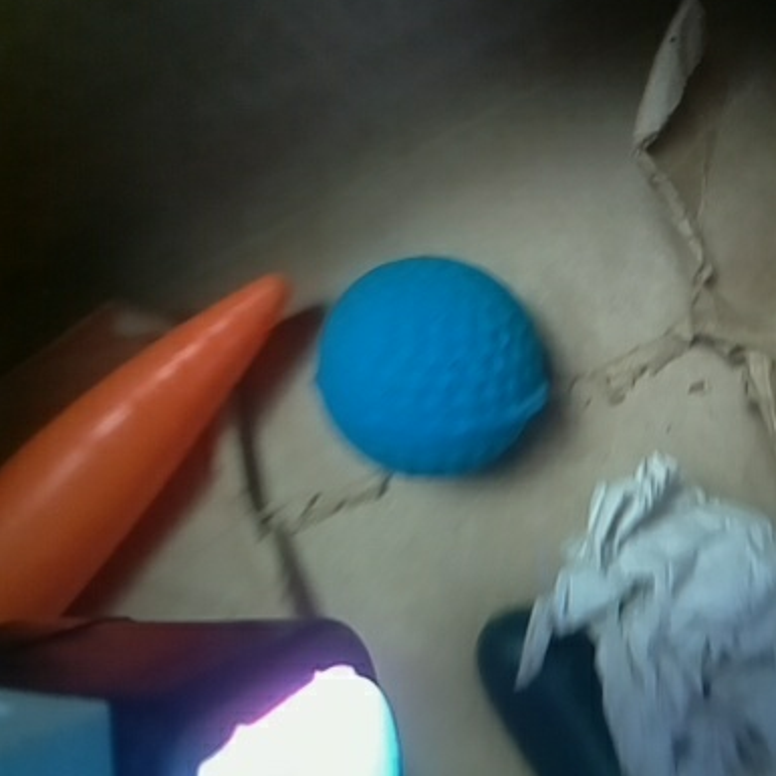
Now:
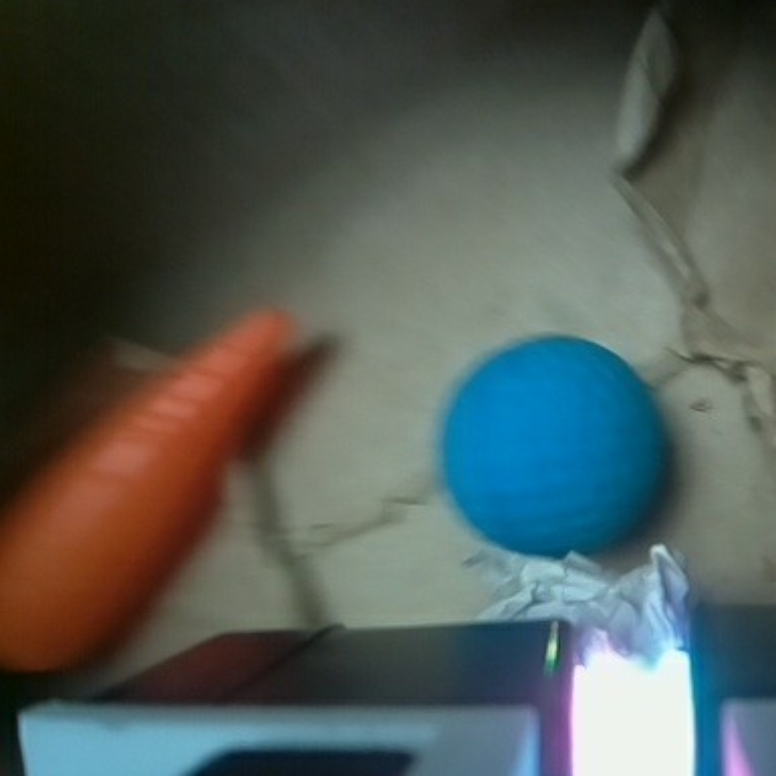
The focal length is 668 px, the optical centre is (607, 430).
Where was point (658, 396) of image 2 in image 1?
[657, 378]
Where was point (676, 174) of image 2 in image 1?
[688, 158]
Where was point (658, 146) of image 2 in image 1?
[676, 124]
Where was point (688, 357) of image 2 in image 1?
[689, 340]
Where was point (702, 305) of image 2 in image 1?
[710, 286]
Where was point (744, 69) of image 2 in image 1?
[757, 59]
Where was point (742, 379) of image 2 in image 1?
[741, 363]
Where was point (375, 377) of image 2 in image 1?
hidden
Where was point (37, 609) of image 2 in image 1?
[13, 579]
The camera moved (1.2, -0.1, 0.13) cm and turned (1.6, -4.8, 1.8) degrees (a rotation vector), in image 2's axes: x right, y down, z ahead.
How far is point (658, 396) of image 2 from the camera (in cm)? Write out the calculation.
Match in image 1: (657, 378)
Lens distortion: small
With the camera's turn undone = (657, 378) rotated by (-1.6, 4.8, -1.8) degrees = (712, 394)
Parallax in x = 712 - 658 = 54 px
Pixels from centre = 712 - 607 = 105 px
Depth = (focal length × move right - pixels from centre × move ahead) / parallax = (668 × 1.2 - 105 × 0.13) / 54 = (801.6 - 13.65) / 54 = 787.95 / 54 = 14.6 cm
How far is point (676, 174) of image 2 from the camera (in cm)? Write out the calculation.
Match in image 1: (688, 158)
Lens distortion: small
With the camera's turn undone = (688, 158) rotated by (-1.6, 4.8, -1.8) degrees = (736, 173)
Parallax in x = 736 - 676 = 60 px
Pixels from centre = 736 - 607 = 129 px
Depth = (focal length × move right - pixels from centre × move ahead) / parallax = (668 × 1.2 - 129 × 0.13) / 60 = (801.6 - 16.77) / 60 = 784.83 / 60 = 13.1 cm
